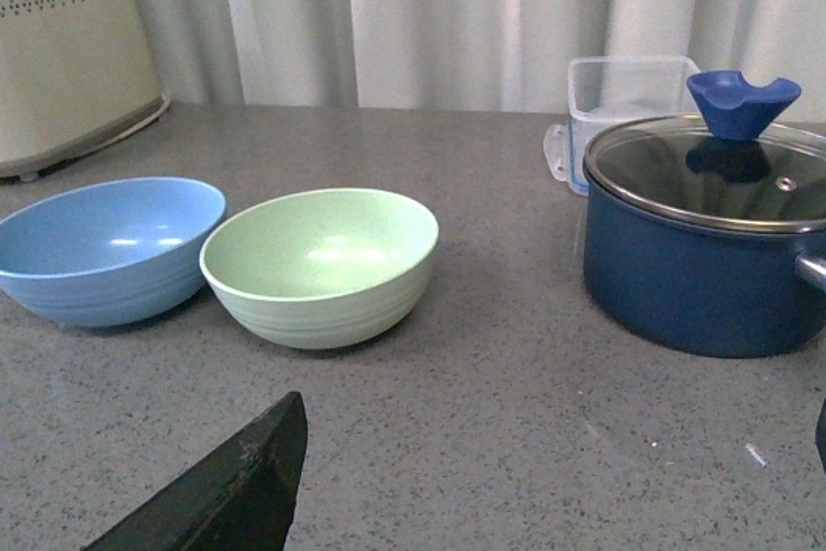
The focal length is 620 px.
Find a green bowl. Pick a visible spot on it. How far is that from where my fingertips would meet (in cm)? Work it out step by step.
Where the fingertips would meet: at (547, 409), depth ≈ 10.0 cm
Green bowl: at (322, 269), depth ≈ 42.2 cm
Forward = object depth - fingertip depth = 42.2 - 10.0 = 32.2 cm
Right of the fingertips ≈ -12.8 cm
Down from the fingertips ≈ -2.3 cm
Distance = √(forward² + right² + down²) = √(32.2² + (-12.8)² + (-2.3)²) = 34.7 cm
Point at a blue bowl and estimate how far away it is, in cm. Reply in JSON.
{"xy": [100, 255], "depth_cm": 42.8}
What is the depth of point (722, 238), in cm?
31.3
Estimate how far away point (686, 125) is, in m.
0.42
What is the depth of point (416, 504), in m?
0.27
